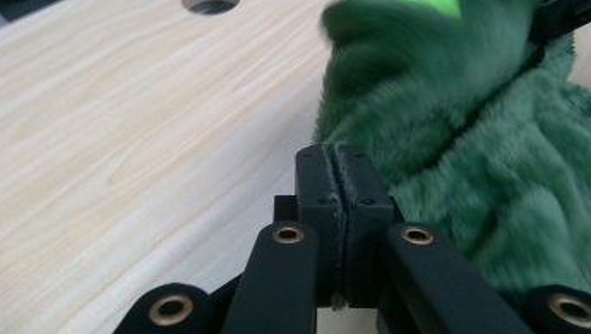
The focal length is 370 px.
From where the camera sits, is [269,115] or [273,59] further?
[273,59]

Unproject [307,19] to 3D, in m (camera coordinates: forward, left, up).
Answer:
(0.300, -0.010, 0.121)

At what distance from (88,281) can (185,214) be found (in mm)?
55

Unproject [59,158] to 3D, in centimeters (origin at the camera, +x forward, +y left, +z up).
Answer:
(22.1, 14.1, 0.5)

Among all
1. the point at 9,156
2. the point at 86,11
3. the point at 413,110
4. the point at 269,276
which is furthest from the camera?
the point at 86,11

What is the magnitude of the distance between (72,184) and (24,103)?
0.080m

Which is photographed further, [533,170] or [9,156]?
[9,156]

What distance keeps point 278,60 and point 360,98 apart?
0.164m

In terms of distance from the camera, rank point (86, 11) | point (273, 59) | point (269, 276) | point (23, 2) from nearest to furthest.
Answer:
point (269, 276) → point (273, 59) → point (86, 11) → point (23, 2)

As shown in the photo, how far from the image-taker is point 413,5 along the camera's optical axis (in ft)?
0.350

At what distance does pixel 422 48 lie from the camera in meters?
0.108

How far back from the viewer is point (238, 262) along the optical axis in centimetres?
19.0

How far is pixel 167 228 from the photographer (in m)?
0.199

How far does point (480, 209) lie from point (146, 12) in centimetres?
29.5

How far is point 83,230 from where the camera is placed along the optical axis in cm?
19.7

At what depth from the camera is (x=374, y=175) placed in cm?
9.1

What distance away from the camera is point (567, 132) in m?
0.119

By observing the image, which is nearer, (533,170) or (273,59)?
(533,170)

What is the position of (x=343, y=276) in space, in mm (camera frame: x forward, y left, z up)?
(87, -11, -25)

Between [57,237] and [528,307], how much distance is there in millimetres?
211

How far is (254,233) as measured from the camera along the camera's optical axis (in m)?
0.199

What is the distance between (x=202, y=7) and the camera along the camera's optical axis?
1.066 ft

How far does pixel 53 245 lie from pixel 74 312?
3.9 cm
